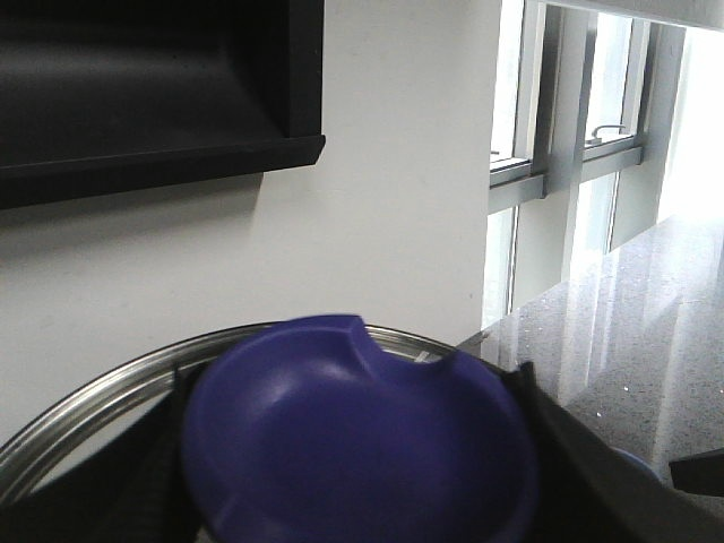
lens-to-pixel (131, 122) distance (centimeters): 34.4
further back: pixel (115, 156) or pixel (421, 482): pixel (115, 156)
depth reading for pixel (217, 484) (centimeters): 8.0
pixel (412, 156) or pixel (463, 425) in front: pixel (463, 425)
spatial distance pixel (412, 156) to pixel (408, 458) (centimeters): 56.2
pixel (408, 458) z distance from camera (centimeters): 9.3
